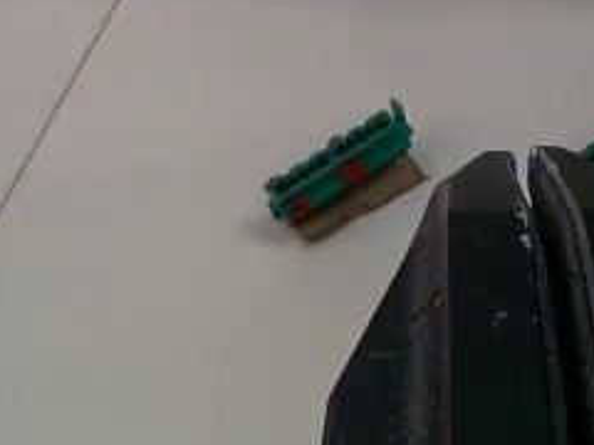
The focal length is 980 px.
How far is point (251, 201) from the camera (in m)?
0.305
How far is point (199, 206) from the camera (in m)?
0.307
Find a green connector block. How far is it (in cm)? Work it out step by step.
Position in the image: (360, 152)
Opposite edges: (270, 210), (407, 121)
Apparent size = √((407 − 270)² + (210 − 121)²) = 163 px
True size ≈ 4.8 cm
Depth = focal length × true size ÷ apparent size = 980 × 4.8 ÷ 163 = 28.9 cm
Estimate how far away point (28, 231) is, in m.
0.311
